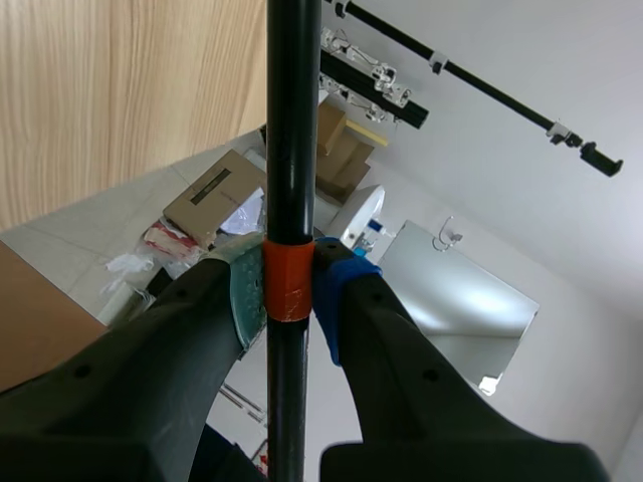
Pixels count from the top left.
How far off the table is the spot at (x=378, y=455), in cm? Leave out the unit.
21.1
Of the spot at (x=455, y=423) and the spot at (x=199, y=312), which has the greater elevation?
spot at (x=455, y=423)
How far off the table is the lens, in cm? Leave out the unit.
19.7
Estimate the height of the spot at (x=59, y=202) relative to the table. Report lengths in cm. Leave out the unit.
0.0
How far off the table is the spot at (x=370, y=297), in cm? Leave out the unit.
20.0
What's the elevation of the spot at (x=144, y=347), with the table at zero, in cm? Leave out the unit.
17.2
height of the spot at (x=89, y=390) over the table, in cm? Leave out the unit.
17.3
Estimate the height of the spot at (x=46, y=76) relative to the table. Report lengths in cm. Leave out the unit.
0.0
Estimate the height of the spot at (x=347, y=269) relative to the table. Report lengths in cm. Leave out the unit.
19.2
